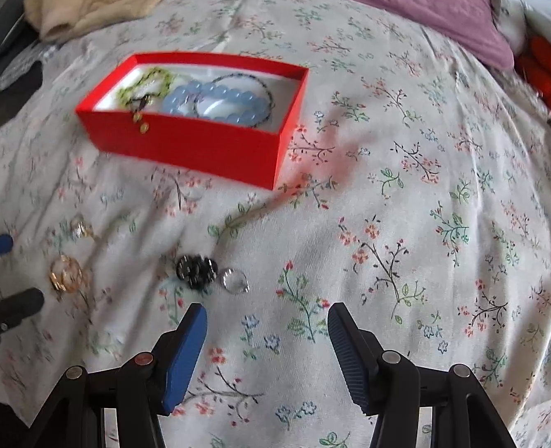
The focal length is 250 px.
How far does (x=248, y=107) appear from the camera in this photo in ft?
0.587

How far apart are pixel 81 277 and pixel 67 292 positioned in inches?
0.72

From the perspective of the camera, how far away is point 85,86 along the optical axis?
25.3cm

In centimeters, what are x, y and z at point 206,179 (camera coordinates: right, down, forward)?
(-5.2, -3.5, 18.7)

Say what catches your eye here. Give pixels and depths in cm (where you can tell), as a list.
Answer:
- green bead bracelet (146,82)
- gold chain (81,227)
- pale blue bead bracelet (214,100)
- clear ring (236,280)
- dark thin necklace (264,88)
- red box (193,142): 16.1 cm

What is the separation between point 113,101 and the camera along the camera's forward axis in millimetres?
180

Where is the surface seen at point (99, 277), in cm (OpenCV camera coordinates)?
(-12.7, 3.7, 14.9)

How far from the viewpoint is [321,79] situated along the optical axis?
0.255m

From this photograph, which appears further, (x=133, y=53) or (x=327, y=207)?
(x=133, y=53)

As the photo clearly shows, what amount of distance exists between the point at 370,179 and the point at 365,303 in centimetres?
9.6

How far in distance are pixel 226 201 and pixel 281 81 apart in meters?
0.111

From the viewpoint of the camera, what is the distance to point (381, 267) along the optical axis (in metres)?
0.165

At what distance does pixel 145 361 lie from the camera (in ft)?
0.220

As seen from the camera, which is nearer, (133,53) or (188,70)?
(188,70)

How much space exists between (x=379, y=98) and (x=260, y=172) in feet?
0.592

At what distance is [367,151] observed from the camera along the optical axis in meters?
0.209

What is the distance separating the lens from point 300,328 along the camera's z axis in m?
0.145

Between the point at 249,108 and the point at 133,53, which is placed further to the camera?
the point at 133,53
